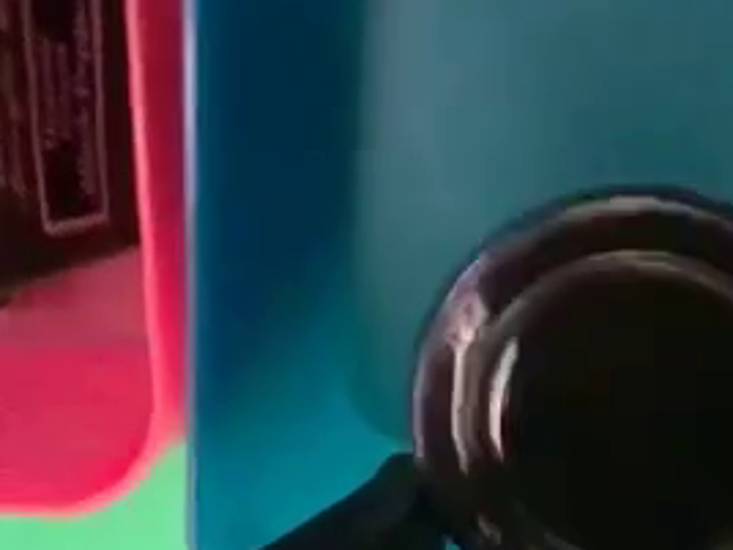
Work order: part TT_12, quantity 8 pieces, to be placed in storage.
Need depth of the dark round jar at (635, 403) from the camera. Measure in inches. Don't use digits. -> Three inches.
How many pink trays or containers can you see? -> I can see one pink container, on the left.
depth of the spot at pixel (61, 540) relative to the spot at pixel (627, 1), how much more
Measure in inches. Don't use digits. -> Two inches.
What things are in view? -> I can see part of a pink container with a dark printed item in it, a blue container, a dark shiny object, a green surface and a black piece at the bottom edge.
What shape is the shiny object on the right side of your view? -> It looks round, with a circular rim.
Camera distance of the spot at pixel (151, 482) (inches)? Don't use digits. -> Nine inches.
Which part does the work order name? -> TT_12
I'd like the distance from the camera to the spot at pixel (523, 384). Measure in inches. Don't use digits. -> Three inches.
